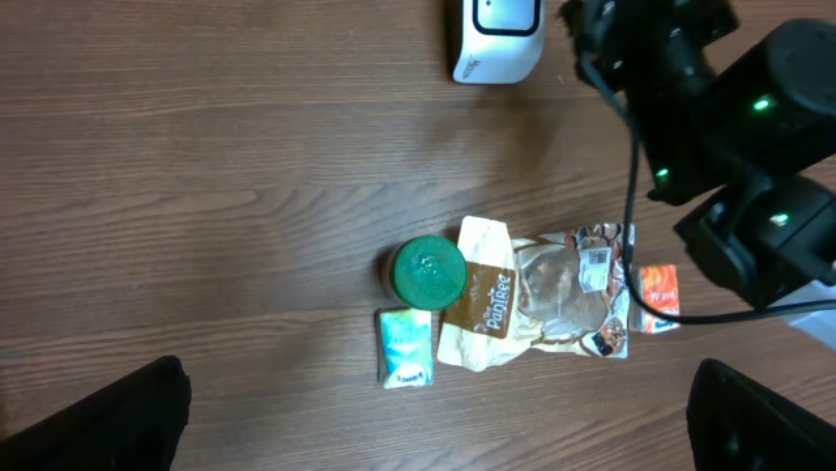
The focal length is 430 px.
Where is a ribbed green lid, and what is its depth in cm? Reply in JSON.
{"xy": [431, 266], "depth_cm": 36.9}
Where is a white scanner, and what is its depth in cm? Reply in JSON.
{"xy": [498, 26], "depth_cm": 42.4}
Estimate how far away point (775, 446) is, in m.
0.065
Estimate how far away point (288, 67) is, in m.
0.444
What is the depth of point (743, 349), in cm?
53.7
